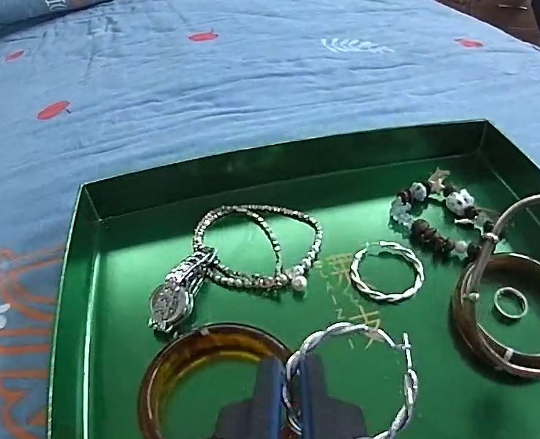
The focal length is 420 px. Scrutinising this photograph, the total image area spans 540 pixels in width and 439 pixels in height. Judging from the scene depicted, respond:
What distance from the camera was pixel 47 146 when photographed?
0.372m

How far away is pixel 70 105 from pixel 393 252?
397 millimetres

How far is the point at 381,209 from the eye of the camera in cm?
26.1

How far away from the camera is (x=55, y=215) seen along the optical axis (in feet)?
0.943

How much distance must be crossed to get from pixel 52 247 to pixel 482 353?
0.268 meters

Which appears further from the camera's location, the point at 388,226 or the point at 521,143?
the point at 521,143

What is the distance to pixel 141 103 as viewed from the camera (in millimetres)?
416

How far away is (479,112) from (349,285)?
0.851 feet

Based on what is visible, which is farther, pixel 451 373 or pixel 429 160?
pixel 429 160

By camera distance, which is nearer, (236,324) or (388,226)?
(236,324)

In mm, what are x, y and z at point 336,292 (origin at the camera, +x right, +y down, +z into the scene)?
(35, 38, 216)

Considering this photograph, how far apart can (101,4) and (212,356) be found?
3.375 feet

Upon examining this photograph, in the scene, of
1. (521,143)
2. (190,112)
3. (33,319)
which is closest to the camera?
(33,319)

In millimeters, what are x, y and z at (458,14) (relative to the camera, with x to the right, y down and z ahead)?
(356, -406, 691)

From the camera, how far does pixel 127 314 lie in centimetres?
21.6

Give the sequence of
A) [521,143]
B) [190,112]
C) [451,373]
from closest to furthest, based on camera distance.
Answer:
[451,373]
[521,143]
[190,112]

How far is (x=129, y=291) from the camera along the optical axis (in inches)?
8.97

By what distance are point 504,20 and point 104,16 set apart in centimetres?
149.0

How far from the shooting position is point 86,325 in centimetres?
20.6

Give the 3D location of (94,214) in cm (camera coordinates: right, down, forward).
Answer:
(-11.6, -0.5, 26.4)

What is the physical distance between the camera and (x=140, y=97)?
0.430m

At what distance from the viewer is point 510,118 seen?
1.173 ft

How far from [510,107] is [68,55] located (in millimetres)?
645
